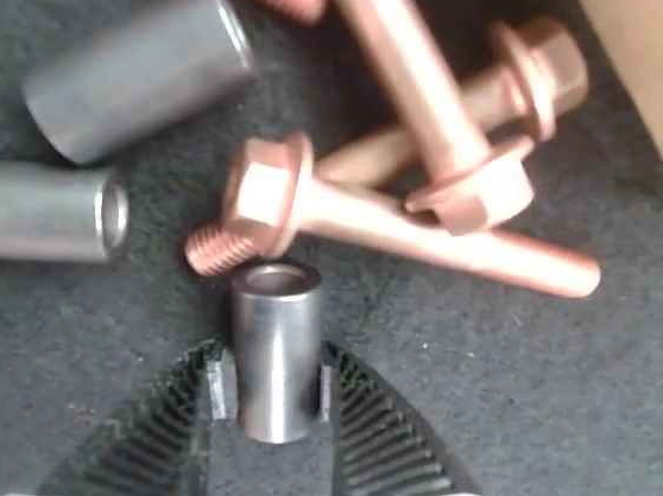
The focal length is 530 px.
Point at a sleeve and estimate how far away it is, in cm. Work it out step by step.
Pixel: (277, 329)
Edge pixels: (234, 352), (319, 349)
Size in the image = √((319 - 234)² + (352 - 349)²) = 85 px
Actual size ≈ 1.8 cm
Depth = focal length · actual size / size in the image = 530 · 1.8 / 85 = 11.2 cm
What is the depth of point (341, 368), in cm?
11.5
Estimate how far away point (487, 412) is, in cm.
12.8
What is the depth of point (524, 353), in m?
0.121
